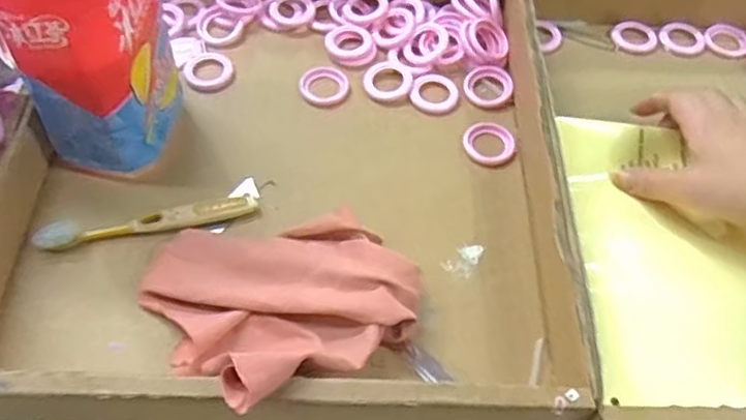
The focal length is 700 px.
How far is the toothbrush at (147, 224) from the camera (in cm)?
45.3
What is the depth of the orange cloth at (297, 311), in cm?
40.7
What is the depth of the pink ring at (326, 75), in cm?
53.6
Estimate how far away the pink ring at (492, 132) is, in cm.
51.2
